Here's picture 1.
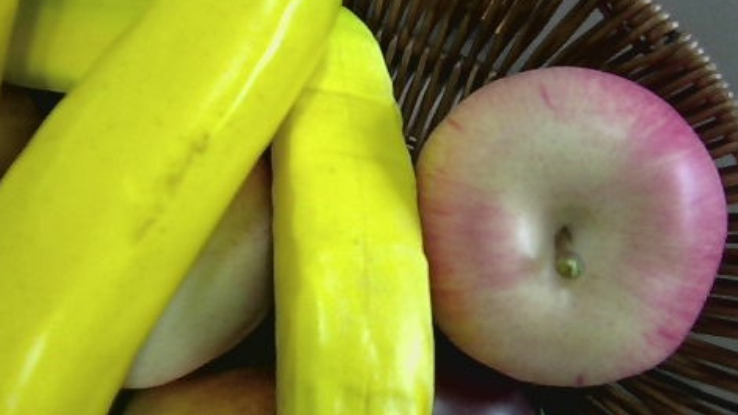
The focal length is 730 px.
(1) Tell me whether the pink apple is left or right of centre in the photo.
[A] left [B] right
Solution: B
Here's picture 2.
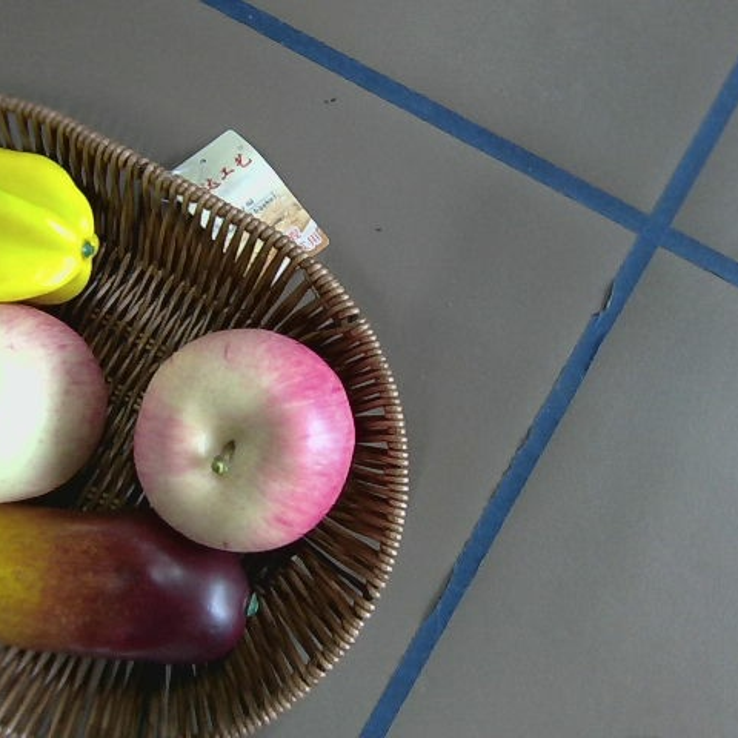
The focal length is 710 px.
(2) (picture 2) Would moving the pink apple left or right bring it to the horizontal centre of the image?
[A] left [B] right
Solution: B
